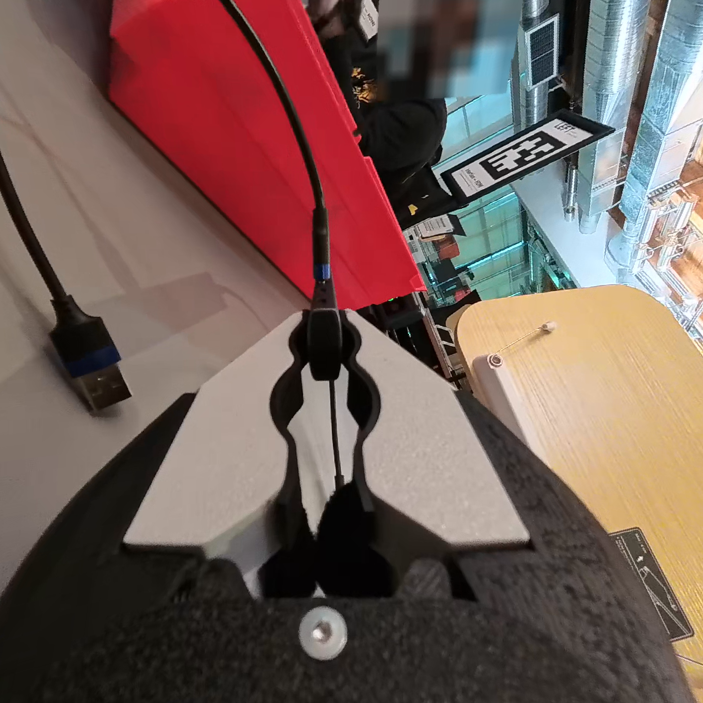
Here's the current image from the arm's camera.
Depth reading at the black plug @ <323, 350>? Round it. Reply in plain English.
I'd say 11 cm.
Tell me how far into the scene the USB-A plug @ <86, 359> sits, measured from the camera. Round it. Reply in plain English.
About 12 cm from the camera.
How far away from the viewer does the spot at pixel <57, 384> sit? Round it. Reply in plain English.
About 12 cm from the camera.
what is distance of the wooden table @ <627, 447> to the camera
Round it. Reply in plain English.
Its depth is about 35 cm.
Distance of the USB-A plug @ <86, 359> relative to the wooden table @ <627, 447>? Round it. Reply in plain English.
I'd say 40 cm.
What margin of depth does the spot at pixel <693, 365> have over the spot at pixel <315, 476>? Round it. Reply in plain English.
15 cm.
